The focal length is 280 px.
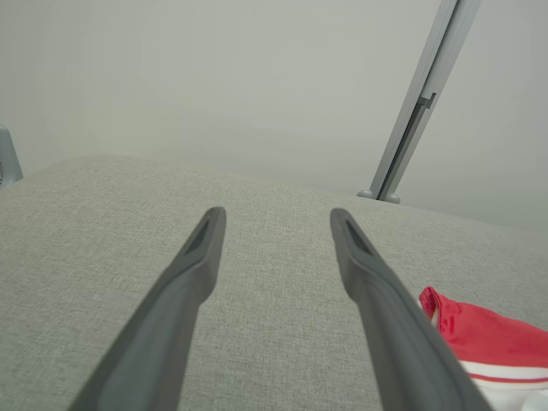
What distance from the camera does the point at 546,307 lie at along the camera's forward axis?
26.2cm

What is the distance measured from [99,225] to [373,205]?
0.346 m

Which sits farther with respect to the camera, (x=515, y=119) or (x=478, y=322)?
(x=515, y=119)

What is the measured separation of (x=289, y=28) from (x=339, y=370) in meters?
0.600

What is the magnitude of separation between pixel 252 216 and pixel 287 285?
10.8 cm

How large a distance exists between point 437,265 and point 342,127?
1.421ft

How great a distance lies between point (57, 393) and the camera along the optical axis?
0.160 meters

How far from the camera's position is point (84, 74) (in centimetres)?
65.0

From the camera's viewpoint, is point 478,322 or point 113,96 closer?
point 478,322

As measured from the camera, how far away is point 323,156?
691mm

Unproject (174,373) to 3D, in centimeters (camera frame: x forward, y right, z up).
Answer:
(6.3, -2.2, -3.8)

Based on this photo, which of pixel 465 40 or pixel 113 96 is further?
pixel 113 96

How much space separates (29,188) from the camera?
0.332 metres

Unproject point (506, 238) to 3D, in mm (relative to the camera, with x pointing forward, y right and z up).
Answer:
(385, 339, -48)

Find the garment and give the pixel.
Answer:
(523, 342)

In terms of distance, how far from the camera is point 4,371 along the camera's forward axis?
164 mm

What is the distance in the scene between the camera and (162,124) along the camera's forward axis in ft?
2.278

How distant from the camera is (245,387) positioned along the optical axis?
0.573 ft
